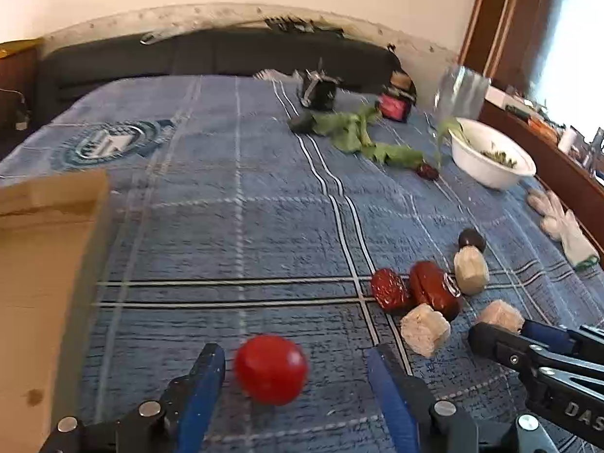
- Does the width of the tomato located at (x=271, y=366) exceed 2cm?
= yes
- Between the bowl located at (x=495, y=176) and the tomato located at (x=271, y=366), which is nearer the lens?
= tomato
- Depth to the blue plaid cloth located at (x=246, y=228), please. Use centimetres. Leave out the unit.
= 20.2
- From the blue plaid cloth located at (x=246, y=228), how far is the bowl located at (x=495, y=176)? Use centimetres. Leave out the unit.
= 33.2
